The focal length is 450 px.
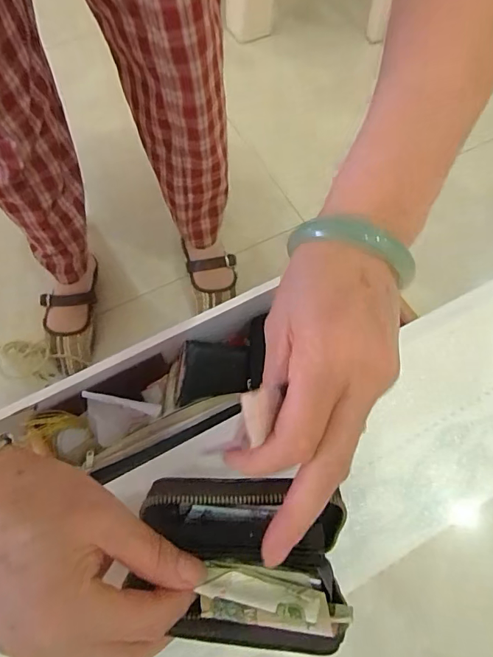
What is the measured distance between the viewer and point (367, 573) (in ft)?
0.958

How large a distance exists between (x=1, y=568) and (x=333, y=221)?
0.218 m

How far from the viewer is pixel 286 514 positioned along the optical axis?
0.197m

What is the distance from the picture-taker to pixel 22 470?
20.5 centimetres

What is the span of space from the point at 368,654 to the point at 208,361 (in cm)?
35.8

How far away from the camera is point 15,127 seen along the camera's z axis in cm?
52.8

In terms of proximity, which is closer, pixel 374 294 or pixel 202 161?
pixel 374 294

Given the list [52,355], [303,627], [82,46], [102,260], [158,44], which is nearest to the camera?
[303,627]

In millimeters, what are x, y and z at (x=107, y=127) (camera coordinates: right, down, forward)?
(-351, -505, 1126)

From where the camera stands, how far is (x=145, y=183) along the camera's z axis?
1187 millimetres

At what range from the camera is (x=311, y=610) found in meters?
0.214

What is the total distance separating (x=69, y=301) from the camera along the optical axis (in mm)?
811

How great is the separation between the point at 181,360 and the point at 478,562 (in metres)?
0.379

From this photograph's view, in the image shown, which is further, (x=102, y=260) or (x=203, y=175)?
(x=102, y=260)

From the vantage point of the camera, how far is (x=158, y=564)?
0.217 metres

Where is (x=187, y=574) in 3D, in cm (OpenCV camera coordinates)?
(-3.0, 12.3, 22.6)

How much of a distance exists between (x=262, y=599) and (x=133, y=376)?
0.390m

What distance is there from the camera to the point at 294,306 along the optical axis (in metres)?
0.210

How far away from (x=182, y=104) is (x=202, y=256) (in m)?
0.347

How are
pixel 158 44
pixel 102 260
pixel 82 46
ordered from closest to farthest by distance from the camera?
1. pixel 158 44
2. pixel 102 260
3. pixel 82 46

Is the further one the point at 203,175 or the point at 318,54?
the point at 318,54

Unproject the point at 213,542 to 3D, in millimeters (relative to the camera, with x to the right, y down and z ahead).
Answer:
(-19, 123, 259)

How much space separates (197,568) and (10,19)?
558mm
